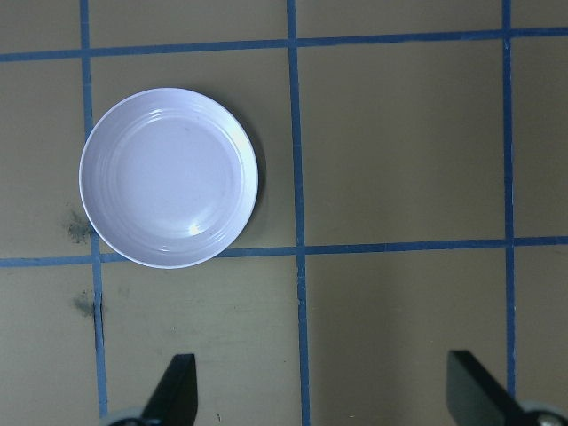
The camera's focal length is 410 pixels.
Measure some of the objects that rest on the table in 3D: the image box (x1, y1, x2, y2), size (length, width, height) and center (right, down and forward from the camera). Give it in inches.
- white plate: [79, 88, 258, 269]; [7.6, 7.6, 0.8]; [-5.0, -1.5, 18.4] in

